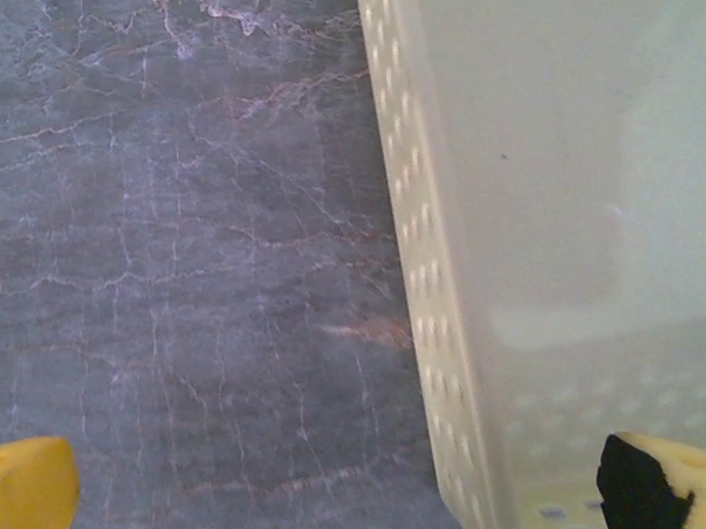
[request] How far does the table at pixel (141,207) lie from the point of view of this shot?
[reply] 18.1 cm
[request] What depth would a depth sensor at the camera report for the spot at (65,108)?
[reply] 18.3 cm
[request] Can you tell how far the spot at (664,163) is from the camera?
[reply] 20.5 cm
